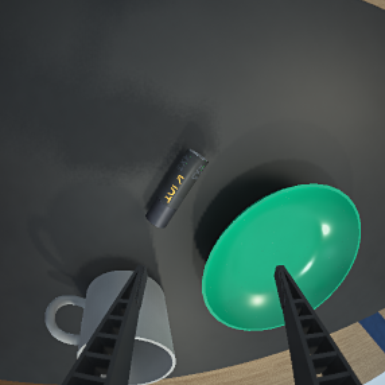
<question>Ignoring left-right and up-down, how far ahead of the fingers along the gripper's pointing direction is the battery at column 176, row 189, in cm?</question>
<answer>~9.3 cm.</answer>
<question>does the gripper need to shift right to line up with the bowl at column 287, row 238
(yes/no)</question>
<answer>Yes.</answer>
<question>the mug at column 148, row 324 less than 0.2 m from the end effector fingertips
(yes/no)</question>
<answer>Yes.</answer>
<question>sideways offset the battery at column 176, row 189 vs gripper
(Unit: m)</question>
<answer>Left 0.028 m.</answer>
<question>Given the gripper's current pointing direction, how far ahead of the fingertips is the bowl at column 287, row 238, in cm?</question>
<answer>~12.7 cm.</answer>
